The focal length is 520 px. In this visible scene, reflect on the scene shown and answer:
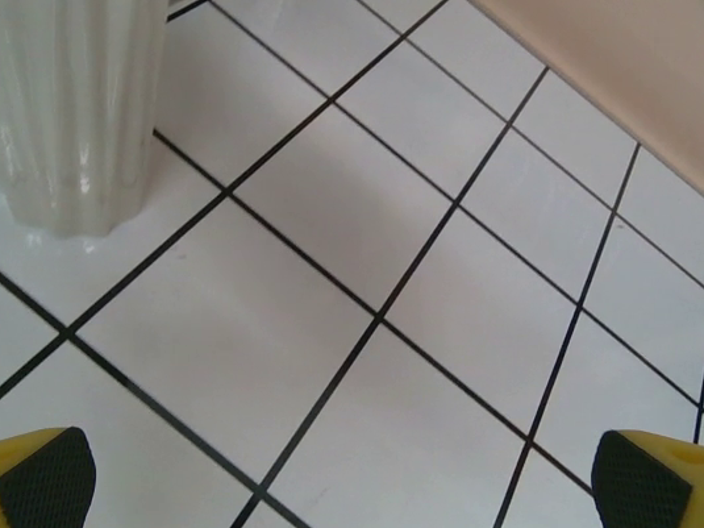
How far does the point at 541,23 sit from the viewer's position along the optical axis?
0.45 meters

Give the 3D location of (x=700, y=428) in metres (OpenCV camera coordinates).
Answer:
(0.211, 0.100, 0.319)

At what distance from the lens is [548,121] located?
40.1cm

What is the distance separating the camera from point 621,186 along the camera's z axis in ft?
1.32

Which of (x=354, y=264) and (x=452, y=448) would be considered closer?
(x=452, y=448)

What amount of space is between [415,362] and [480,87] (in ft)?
0.75

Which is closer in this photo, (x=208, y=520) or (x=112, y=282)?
(x=208, y=520)

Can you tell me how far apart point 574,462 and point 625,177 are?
24.0 centimetres

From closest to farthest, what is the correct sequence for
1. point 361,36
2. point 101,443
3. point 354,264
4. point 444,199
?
1. point 101,443
2. point 354,264
3. point 444,199
4. point 361,36

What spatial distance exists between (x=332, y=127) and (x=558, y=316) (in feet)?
0.58

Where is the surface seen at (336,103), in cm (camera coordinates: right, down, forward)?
(-1.0, -9.9, 32.0)

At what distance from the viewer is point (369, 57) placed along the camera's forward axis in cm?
35.1

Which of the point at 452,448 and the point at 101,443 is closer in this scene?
the point at 101,443

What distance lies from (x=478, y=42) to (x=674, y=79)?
0.17 m

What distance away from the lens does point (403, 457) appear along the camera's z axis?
0.773 feet

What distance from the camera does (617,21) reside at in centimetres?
42.3

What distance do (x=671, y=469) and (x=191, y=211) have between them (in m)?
0.22

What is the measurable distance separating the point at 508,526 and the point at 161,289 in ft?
0.63

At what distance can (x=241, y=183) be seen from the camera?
0.27 m

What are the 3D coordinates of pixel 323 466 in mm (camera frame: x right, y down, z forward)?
(-12, 86, 219)

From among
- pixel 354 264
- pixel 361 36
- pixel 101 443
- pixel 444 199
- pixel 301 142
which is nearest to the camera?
pixel 101 443

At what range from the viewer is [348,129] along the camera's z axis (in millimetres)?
314

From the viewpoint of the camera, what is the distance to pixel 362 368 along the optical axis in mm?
247
